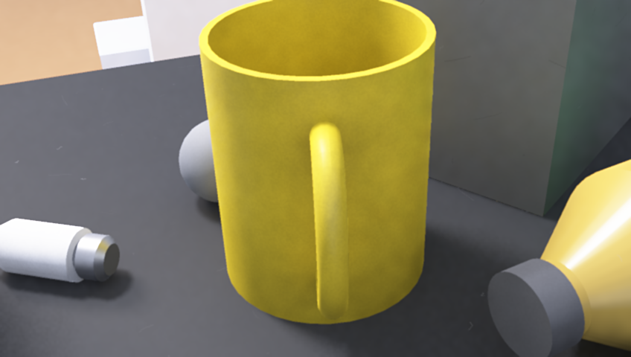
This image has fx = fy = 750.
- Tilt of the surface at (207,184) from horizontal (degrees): 87
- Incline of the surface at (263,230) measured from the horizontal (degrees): 90
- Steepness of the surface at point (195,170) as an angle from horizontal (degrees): 77
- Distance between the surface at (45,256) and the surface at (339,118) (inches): 6
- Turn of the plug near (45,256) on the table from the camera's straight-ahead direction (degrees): 74
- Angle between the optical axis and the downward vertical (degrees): 58
